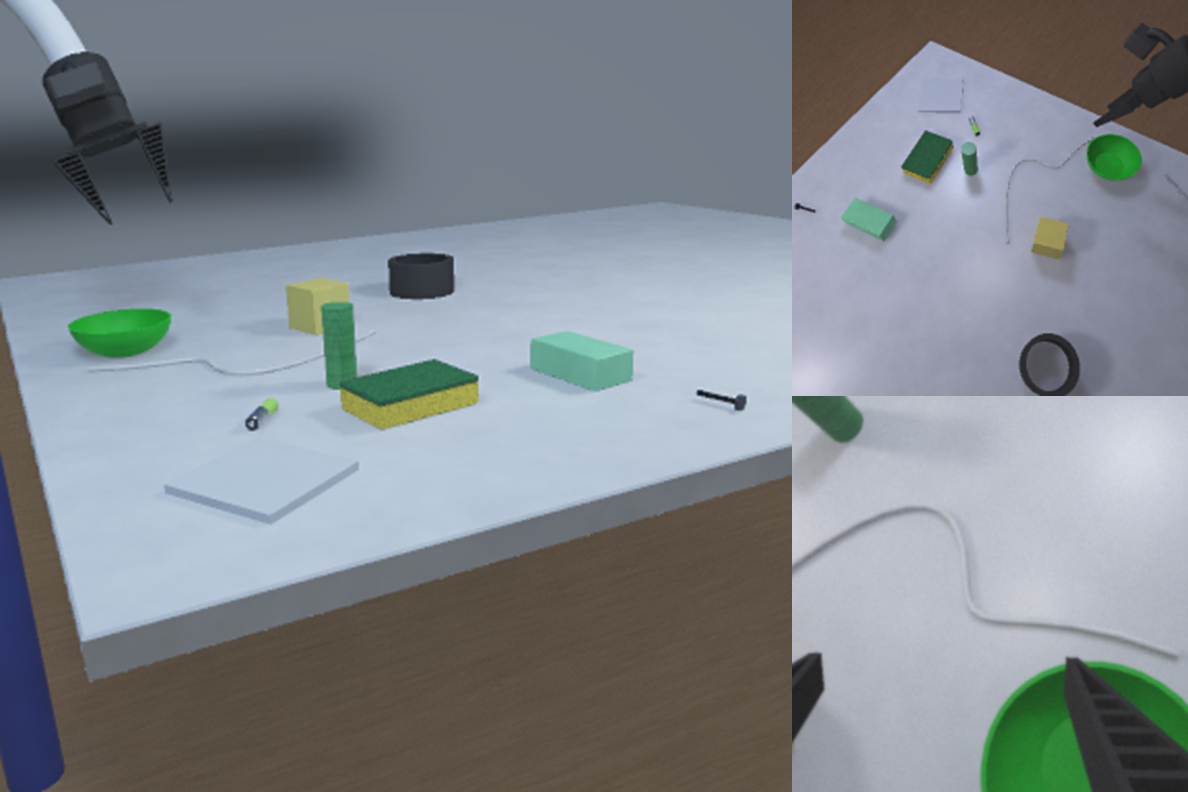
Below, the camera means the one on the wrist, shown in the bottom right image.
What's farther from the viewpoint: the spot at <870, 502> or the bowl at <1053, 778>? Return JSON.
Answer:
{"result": "spot at <870, 502>"}
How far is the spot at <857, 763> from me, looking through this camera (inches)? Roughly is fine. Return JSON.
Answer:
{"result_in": 12}
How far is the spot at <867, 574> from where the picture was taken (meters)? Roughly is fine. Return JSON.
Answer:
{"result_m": 0.32}
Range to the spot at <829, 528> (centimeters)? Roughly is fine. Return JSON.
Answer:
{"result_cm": 34}
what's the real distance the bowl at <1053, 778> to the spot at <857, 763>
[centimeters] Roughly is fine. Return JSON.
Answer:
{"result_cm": 13}
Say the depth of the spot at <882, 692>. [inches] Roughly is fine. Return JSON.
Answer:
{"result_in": 12}
